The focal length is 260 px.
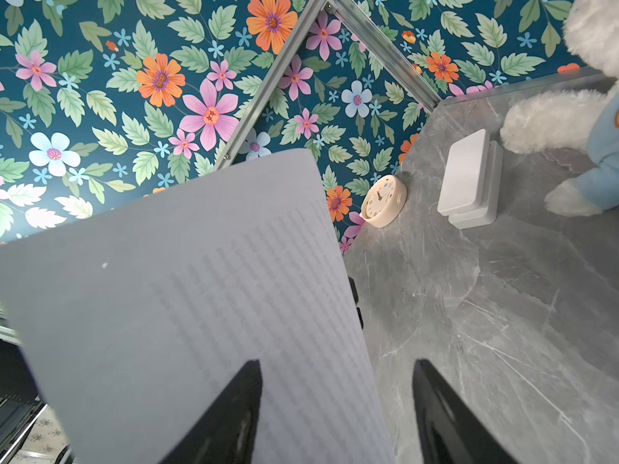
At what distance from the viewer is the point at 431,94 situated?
0.689m

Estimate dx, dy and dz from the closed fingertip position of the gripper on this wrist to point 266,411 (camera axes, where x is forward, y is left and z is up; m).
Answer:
(0.017, 0.026, -0.022)

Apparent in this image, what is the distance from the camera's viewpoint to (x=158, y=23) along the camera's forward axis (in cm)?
57.1

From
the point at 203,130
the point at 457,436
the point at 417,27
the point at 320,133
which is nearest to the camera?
the point at 457,436

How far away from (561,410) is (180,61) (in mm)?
821

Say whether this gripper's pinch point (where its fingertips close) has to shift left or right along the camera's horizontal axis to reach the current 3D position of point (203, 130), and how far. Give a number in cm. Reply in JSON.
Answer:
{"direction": "left", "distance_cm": 26.2}

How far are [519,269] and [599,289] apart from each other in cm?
7.9

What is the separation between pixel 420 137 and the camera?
0.662 meters

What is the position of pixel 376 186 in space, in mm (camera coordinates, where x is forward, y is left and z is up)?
(671, -180, 112)

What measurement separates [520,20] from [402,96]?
0.345 metres

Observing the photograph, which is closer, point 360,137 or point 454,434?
point 454,434

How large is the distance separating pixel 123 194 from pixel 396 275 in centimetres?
65.6

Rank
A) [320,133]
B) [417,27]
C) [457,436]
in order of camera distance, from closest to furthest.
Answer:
[457,436], [417,27], [320,133]

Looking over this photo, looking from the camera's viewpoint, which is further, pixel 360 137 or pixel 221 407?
pixel 360 137

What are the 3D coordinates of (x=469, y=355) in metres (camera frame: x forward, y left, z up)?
(0.321, -0.206, -0.148)

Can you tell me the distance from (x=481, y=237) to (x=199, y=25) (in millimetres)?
697

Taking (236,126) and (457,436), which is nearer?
(457,436)

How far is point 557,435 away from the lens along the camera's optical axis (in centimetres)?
22.4

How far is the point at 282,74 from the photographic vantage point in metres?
0.620

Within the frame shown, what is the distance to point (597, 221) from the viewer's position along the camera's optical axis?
26.5 centimetres

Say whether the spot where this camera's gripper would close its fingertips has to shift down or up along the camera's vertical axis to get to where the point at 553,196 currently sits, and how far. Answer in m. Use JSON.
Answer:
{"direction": "up", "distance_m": 0.086}

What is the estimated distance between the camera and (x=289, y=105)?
66.9 cm

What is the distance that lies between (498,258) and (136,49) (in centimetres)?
78.4

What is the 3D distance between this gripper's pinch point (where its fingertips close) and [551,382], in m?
0.290

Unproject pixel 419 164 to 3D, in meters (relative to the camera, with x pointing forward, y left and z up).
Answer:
(0.609, -0.270, 0.153)

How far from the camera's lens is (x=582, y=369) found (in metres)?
0.228

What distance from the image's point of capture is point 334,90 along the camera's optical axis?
2.227 ft
